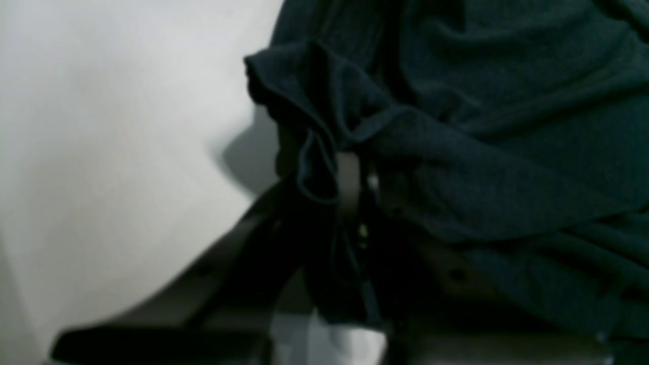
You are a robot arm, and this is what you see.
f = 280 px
How much distance separates the camera from the point at [145, 65]?
11.7 centimetres.
Quick one: depth of the point at [219, 219]?
11.2 centimetres.
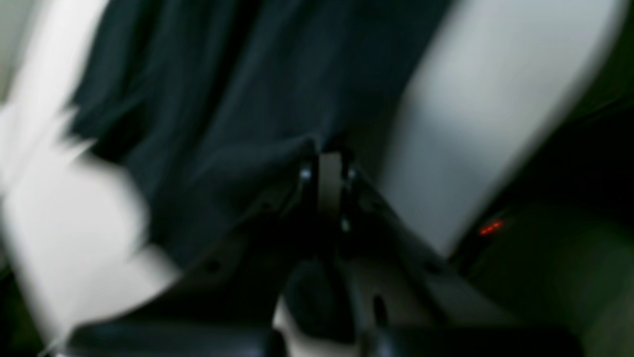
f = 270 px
How much distance separates the camera from the point at [267, 159]?
19.9 centimetres.
Quick one: depth of the point at [40, 157]?
40.9 centimetres.
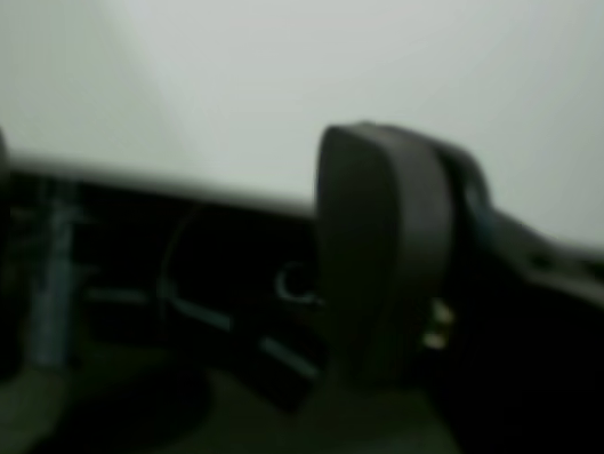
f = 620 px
How much distance separates the camera from the point at [250, 48]?
16.6 centimetres.
Quick one: depth of the point at [367, 63]?
16.2 centimetres.
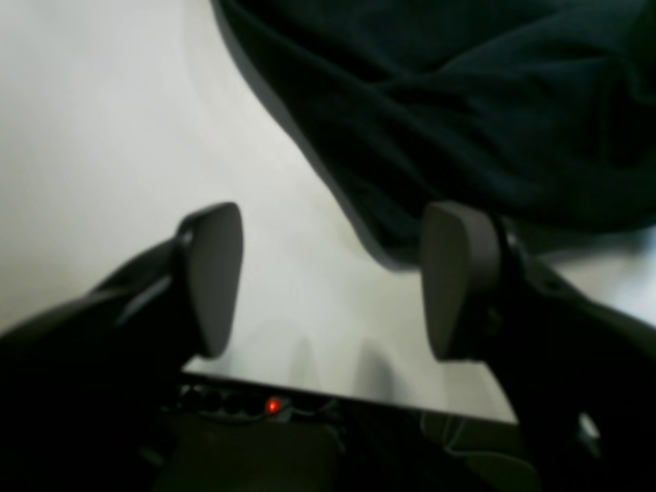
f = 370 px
How much distance separates the camera from the point at [48, 121]?
16.1 centimetres.
Quick one: depth of the point at [4, 247]?
14.9 centimetres.
